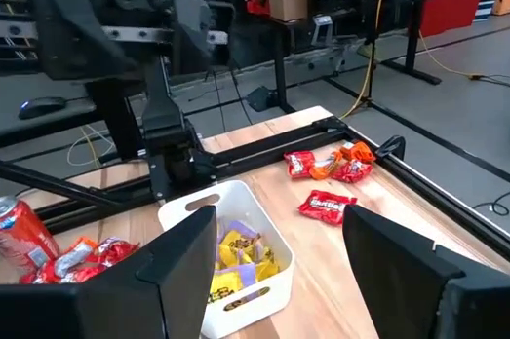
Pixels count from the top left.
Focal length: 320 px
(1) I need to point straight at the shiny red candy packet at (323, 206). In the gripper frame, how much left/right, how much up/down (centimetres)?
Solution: 10.5 cm right; 20.0 cm down
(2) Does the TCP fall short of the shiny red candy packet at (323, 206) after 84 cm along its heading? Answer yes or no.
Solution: no
